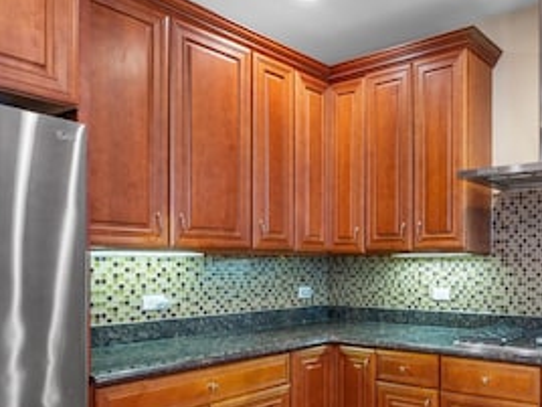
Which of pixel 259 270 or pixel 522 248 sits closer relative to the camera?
pixel 522 248

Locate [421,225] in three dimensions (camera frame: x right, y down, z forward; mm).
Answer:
(867, 124, 2993)

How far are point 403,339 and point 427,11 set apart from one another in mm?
1853

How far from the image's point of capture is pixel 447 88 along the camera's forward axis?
2956 mm

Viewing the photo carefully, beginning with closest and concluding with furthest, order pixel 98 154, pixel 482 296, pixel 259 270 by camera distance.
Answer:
pixel 98 154, pixel 482 296, pixel 259 270

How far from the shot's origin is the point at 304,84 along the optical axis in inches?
135

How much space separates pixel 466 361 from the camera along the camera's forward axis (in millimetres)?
2379

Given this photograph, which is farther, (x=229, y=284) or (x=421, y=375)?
(x=229, y=284)

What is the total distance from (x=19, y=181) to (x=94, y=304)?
108 cm

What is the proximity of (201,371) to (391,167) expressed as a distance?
1.57 metres

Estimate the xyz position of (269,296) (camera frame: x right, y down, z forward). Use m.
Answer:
(0.02, 0.62, 3.61)

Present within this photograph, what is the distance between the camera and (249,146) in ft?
10.2

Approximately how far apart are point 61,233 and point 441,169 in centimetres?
187

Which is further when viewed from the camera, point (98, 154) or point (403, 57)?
point (403, 57)

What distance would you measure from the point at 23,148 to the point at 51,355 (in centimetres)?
65

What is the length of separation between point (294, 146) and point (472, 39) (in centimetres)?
119

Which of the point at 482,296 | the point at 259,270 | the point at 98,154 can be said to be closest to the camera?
the point at 98,154

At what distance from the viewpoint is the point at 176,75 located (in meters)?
2.84

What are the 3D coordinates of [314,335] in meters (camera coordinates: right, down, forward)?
(0.26, 0.75, 3.07)

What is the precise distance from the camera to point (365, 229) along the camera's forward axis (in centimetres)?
327

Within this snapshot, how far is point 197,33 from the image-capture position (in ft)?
9.61

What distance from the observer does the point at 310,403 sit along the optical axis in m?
2.85

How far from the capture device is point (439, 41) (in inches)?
118
